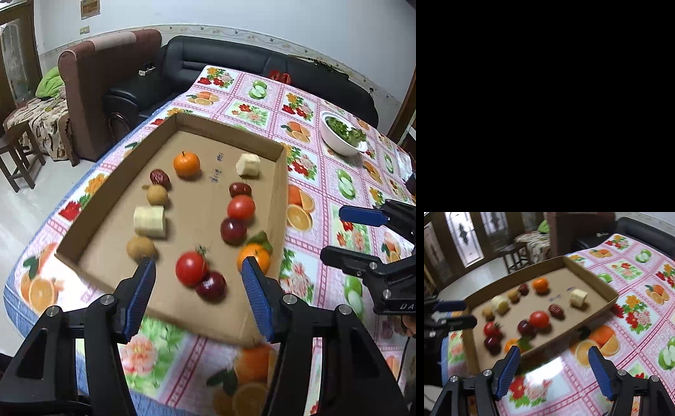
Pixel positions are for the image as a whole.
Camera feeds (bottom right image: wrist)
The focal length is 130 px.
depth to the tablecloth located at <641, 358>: 16.3 cm
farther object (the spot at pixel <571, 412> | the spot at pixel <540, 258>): the spot at pixel <540, 258>
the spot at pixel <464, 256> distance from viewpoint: 224.5 cm
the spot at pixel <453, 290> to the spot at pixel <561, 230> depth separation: 101.8 cm
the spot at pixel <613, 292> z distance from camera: 22.5 cm
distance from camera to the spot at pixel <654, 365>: 14.6 cm
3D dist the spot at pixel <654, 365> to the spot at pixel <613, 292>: 16.6 cm
